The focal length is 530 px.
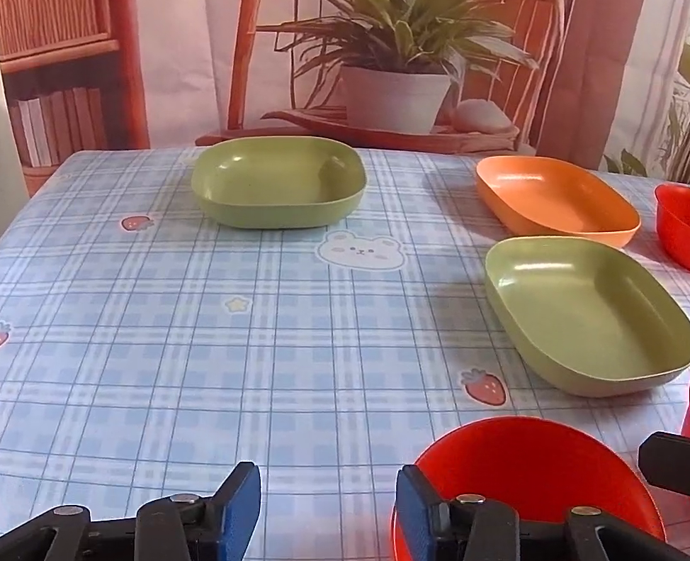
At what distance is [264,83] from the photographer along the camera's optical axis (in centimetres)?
64.6

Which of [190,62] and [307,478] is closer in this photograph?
[307,478]

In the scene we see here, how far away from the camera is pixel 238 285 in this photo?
370 millimetres

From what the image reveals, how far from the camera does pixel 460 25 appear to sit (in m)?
0.611

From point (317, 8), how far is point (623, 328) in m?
0.493

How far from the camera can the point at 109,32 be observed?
56.8 cm

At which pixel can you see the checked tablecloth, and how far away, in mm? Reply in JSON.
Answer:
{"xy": [123, 324], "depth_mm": 330}

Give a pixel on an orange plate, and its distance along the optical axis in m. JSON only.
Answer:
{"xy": [555, 200], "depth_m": 0.510}

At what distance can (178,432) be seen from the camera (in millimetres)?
266

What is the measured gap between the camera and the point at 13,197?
106.6 cm

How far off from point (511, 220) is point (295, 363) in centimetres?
22.9

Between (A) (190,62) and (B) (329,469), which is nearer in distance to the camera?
(B) (329,469)

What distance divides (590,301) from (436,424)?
18.2 cm

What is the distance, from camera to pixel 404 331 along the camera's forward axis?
343 mm

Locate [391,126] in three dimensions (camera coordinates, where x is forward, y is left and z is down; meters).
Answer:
(0.688, -0.062, -0.206)

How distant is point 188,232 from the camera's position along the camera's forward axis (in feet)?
1.387

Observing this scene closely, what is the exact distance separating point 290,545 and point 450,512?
14.9cm

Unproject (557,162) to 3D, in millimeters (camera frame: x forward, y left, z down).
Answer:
(522, -224, -129)

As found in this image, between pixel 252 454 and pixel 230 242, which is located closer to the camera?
pixel 252 454
